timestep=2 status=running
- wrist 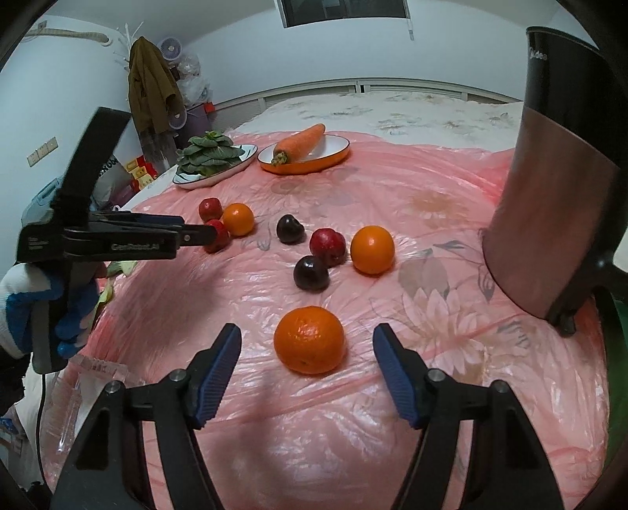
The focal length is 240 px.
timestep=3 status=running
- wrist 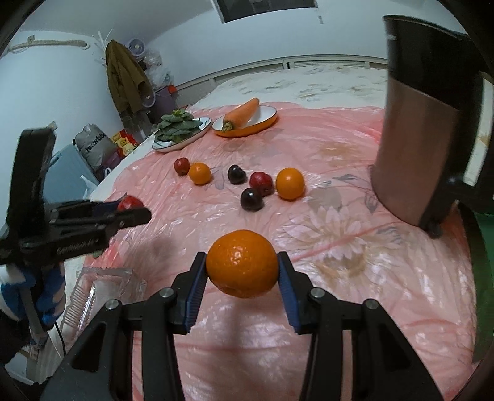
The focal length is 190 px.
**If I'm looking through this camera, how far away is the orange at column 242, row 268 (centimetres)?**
9.4 cm

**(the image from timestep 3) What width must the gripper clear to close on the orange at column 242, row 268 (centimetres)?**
4.1 cm

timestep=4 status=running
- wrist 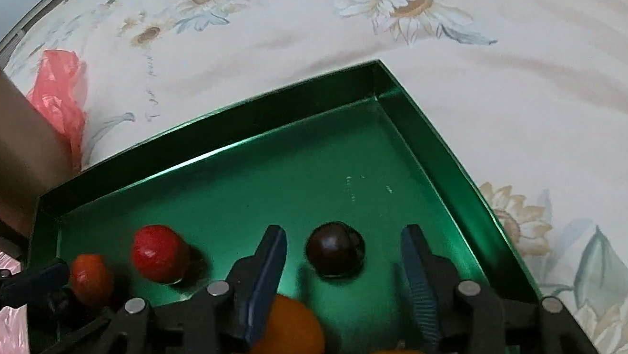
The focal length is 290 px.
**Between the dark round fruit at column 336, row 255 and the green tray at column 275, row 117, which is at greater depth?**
The green tray

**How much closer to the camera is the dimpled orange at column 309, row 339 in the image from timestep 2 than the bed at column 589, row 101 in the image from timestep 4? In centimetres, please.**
4.3 cm

